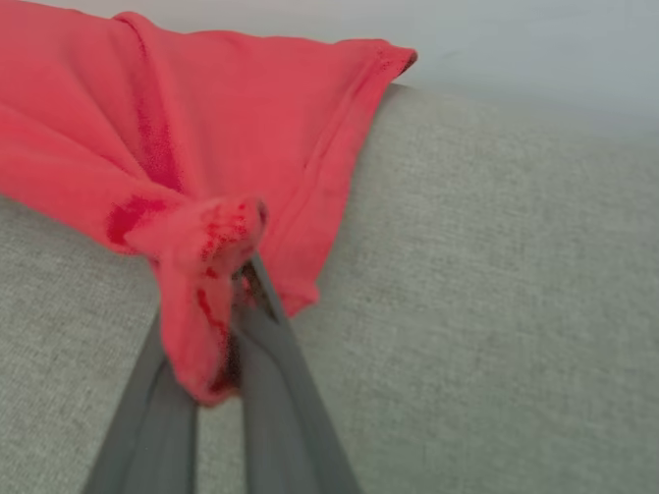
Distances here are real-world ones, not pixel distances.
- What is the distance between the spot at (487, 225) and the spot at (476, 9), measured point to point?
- Around 0.229 m.
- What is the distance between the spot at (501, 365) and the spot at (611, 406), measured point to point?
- Around 0.034 m.
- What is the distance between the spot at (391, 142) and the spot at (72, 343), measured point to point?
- Around 0.159 m.
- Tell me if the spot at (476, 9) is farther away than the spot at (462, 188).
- Yes.
